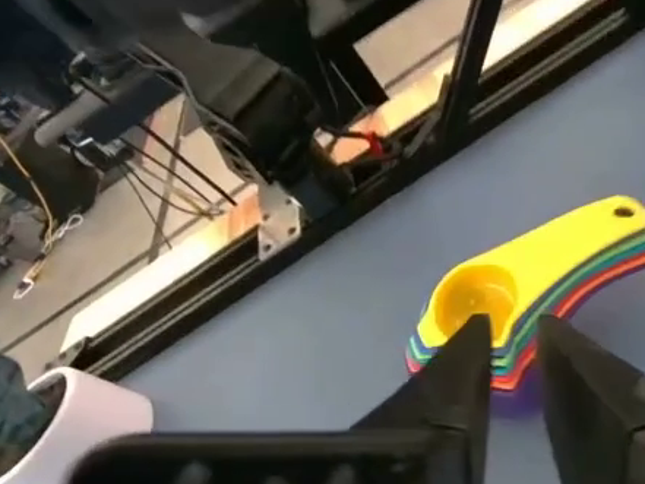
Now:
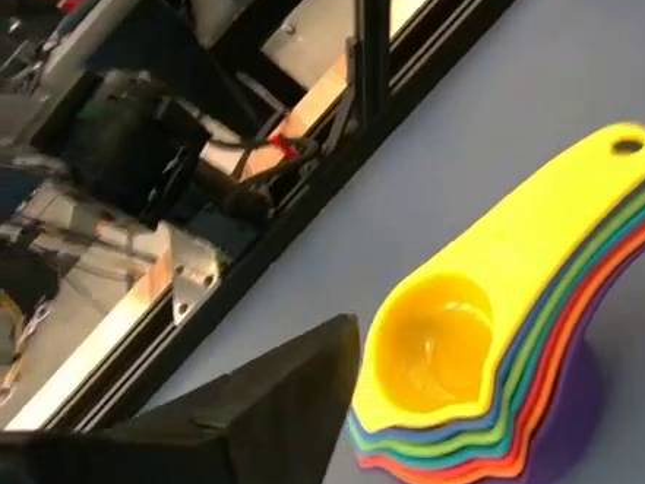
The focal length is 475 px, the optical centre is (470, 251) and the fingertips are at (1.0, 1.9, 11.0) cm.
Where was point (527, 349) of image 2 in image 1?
[533, 319]
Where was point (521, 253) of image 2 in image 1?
[542, 263]
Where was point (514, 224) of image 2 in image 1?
[541, 245]
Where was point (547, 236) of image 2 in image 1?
[561, 256]
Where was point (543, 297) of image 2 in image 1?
[548, 292]
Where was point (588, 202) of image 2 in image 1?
[591, 241]
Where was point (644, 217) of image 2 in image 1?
[623, 257]
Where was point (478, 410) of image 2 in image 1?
[498, 345]
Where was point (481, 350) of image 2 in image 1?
[505, 314]
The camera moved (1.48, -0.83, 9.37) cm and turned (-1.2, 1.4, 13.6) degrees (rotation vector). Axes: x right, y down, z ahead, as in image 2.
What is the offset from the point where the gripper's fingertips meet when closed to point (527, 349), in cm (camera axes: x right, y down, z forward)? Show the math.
Same point in image 1: (533, 319)
Lens distortion: small
Without the rotation = (533, 319) rotated by (1.2, -1.4, -13.6) degrees = (534, 294)
Shift in y = 294 - 349 = -55 px
Pixels from centre = 294 - 251 = 43 px
Depth = (focal length · move down - pixels from centre · move ahead) / shift = (475 · (-0.83) - 43 · 9.37) / (-55) = (-394.25 - 402.91) / (-55) = -797.16 / (-55) = 14.5 cm
Right of the camera = (x - centre x) · depth / focal length = (527 - 470) · 14.5 / 475 = 1.7 cm
Down from the camera = (y - centre y) · depth / focal length = (349 - 251) · 14.5 / 475 = 3.0 cm
From the fingertips = (right, down, depth) - fingertips = (1.7, 3.0, 14.5) - (1.0, 1.9, 11.0) = (0.7, 1.1, 3.5) cm
Between the fingers? no
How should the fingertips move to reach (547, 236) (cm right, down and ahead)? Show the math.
Same point in image 1: (561, 256)
Lens distortion: small, but there's too little parallax to triangulate reliably
Estimated depth ≈ 15.2 cm
Right of the camera = (x - centre x) · depth / focal length = (547 - 470) · 15.2 / 475 = 2.5 cm
Down from the camera = (y - centre y) · depth / focal length = (236 - 251) · 15.2 / 475 = -0.5 cm
From the fingertips = (right, down, depth) - fingertips = (2.5, -0.5, 15.2) - (1.0, 1.9, 11.0) = (1.5, -2.4, 4.2) cm
Between the fingers? no
